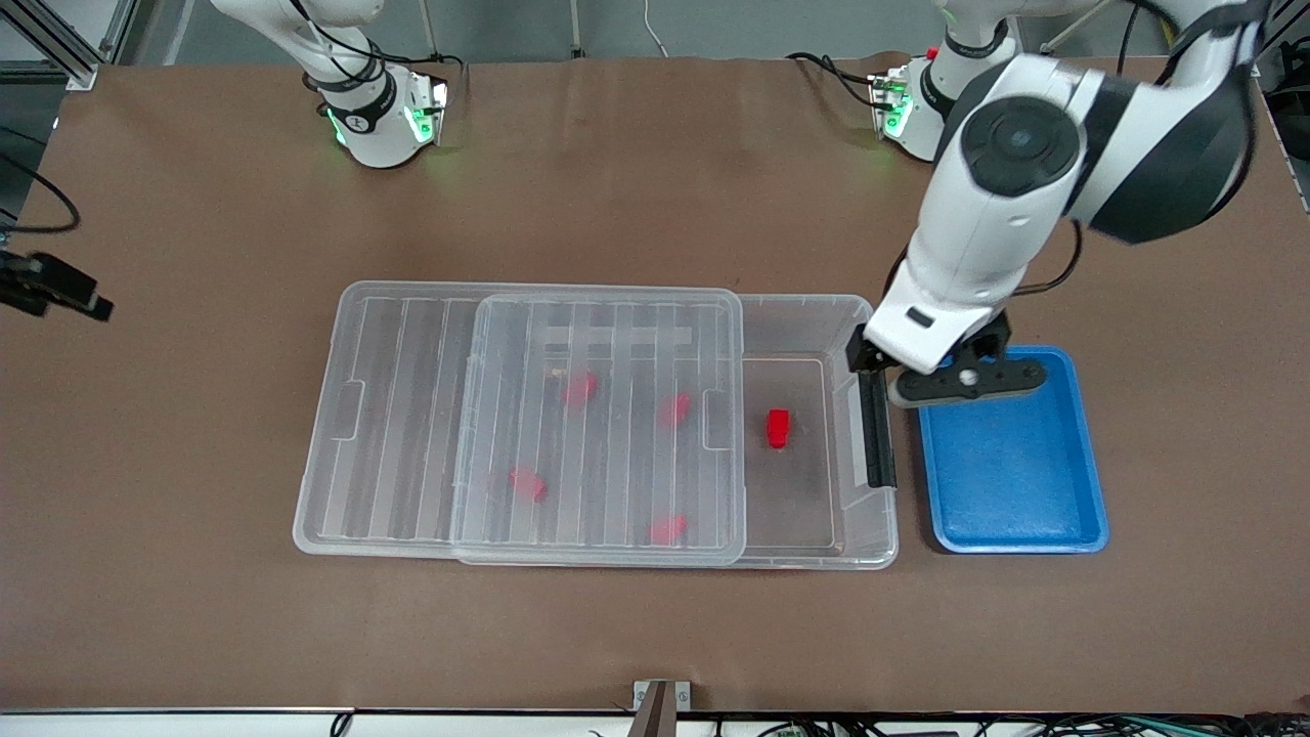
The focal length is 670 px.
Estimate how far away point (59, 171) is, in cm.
129.9
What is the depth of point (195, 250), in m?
1.242
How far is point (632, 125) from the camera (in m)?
1.324
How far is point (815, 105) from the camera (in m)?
1.340
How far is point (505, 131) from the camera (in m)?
1.332
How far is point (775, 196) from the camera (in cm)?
127.0
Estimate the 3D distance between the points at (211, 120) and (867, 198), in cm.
129.5
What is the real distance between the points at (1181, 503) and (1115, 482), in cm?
10.0
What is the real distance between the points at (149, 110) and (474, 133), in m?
0.657
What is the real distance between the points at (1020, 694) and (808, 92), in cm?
111.1
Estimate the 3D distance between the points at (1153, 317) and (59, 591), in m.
1.824
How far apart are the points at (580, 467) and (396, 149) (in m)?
0.771
